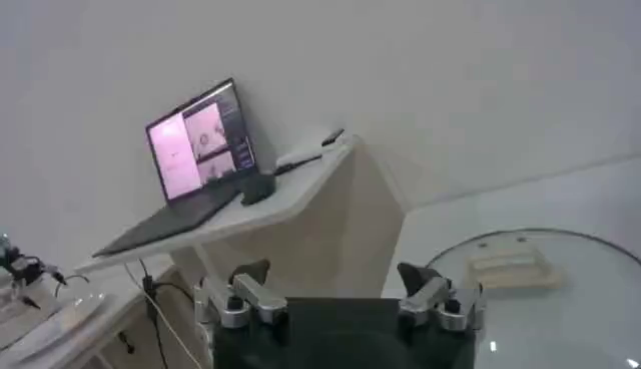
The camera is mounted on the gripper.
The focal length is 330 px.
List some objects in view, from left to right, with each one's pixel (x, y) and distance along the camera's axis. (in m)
1. white plate: [78, 310], 1.211 m
2. black laptop: [199, 149], 0.930 m
3. round glass tray: [557, 299], 0.396 m

